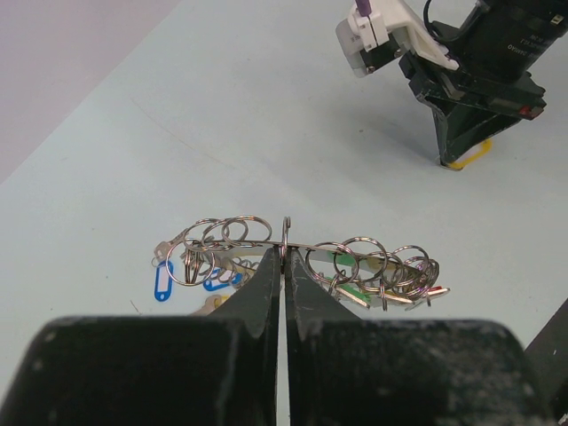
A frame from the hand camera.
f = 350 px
Operator: Can you tell if point (252, 68) is more than 100 centimetres away from the camera?
Robot: No.
Operator: Camera-wise, point (228, 103) or point (555, 142), which is closer?
Robot: Point (555, 142).
Operator: depth check: point (498, 232) vs point (287, 161), which is farther
Robot: Point (287, 161).
Operator: From the camera, how far is point (217, 410) (centimeters)? Roughly is fine. Write numbers in words.
Robot: Three centimetres.
Operator: Camera distance of point (470, 58) (centimeters)? Roughly is fine. Write numbers in words.
Robot: Twenty-four centimetres.
Operator: Q: distance between point (252, 68) and point (555, 142) (centimeters)? Roughly is fine. Write numbers in words.
Robot: Thirty-eight centimetres.
Operator: What's the distance between point (498, 232) and point (228, 103) (centimeters)? Roughly is fine. Write numbers in words.
Robot: Thirty-seven centimetres.
Operator: What distance is there between point (470, 58) and point (217, 410) (centimeters)? Roughly is fine. Write numbers in words.
Robot: Twenty-eight centimetres.
